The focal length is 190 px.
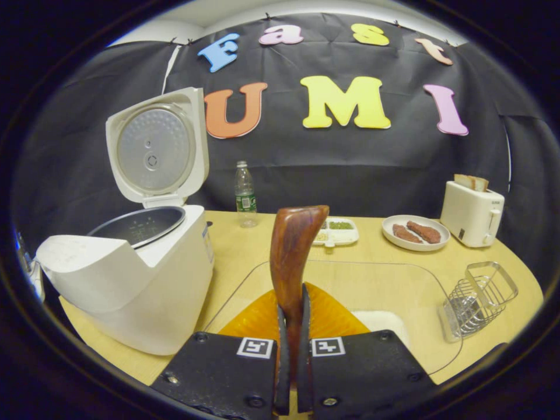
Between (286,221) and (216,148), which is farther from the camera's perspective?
(216,148)

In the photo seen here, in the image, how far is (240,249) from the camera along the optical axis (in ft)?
1.50

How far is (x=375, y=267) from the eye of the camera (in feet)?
1.09

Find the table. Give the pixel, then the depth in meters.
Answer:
[244,251], 0.450 meters

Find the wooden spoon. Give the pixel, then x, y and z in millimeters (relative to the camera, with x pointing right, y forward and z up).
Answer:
(292, 251), at (7, 100, -26)

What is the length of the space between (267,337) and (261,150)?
0.79m

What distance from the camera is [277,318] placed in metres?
0.10

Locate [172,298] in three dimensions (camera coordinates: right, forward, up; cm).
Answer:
(-11.8, 15.6, -10.7)

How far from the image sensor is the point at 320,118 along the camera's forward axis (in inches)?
26.63

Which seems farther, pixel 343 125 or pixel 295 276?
pixel 343 125

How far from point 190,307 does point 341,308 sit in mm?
194

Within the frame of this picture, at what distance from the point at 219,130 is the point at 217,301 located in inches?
30.90

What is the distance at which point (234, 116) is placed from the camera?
73.3 cm

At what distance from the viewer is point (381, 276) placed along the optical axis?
11.84 inches

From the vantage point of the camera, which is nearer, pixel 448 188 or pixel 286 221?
pixel 286 221

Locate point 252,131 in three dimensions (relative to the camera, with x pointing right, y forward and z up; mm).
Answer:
(-123, 745, 389)

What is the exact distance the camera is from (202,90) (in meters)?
0.23

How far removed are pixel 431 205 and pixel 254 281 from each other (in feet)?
2.57

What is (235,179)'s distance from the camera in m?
0.56
